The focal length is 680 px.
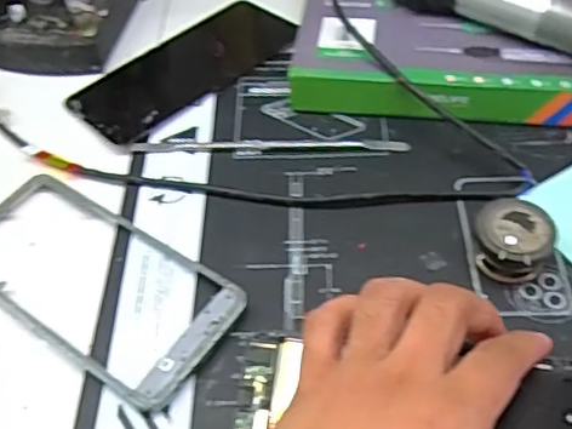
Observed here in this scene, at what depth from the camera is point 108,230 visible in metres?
0.382

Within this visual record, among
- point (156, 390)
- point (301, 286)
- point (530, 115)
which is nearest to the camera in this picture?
point (156, 390)

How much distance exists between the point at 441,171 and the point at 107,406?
8.77 inches

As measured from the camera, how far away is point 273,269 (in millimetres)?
359

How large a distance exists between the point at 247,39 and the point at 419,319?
0.366 m

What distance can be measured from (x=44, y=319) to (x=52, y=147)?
12.3 cm

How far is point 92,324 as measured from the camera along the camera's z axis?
34.5 centimetres

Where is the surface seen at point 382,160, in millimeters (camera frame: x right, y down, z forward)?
(57, -32, 404)

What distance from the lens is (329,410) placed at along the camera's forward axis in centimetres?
25.6

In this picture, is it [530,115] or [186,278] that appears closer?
[186,278]

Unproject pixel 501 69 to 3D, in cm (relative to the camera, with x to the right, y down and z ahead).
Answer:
(12.6, -8.5, 40.0)

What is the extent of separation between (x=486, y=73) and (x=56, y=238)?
0.266m

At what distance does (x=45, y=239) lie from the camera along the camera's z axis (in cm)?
38.4

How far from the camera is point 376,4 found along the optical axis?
1.474 feet

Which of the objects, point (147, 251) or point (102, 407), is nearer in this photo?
point (102, 407)

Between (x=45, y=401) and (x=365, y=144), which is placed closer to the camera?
(x=45, y=401)

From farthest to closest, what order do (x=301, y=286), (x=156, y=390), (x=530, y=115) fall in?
(x=530, y=115) → (x=301, y=286) → (x=156, y=390)

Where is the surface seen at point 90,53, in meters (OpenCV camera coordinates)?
(-0.133, -0.109, 0.459)

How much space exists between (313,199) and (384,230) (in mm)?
45

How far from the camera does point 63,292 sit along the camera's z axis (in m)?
0.356

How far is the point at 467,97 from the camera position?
0.403 metres

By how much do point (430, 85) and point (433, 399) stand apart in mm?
213

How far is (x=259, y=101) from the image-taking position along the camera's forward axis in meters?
0.438
